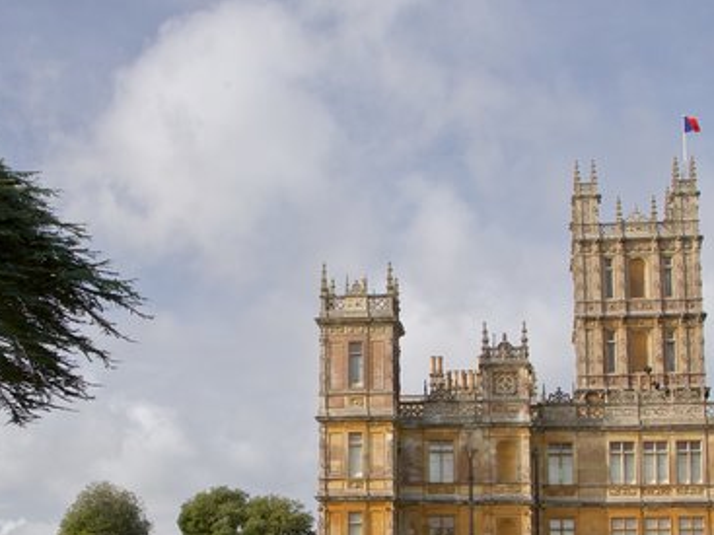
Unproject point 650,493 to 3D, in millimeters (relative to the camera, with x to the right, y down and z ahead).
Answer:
(9213, 7101, 45819)

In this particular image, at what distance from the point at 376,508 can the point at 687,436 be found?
33.8 ft

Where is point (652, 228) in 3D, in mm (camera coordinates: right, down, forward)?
(10885, -1410, 54220)

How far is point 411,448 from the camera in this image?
149 feet

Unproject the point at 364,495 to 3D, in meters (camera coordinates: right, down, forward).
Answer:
(0.23, 6.89, 43.74)

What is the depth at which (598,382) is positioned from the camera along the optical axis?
2090 inches

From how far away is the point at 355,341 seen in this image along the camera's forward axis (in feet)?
146

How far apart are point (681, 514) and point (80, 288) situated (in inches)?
1052

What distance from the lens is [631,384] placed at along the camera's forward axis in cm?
5276

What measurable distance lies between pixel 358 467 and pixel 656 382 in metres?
13.7

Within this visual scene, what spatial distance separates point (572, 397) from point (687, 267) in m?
7.98

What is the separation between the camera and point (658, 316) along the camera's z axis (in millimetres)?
53339

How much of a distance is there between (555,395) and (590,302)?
7219 mm

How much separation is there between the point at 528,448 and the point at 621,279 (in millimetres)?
10888

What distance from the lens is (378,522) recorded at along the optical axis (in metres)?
43.9

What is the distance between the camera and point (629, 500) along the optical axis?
150 feet

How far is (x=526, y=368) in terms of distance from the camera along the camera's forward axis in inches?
1821

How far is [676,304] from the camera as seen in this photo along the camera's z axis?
53.4m

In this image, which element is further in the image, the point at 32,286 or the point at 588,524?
the point at 588,524

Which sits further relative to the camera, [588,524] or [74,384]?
[588,524]
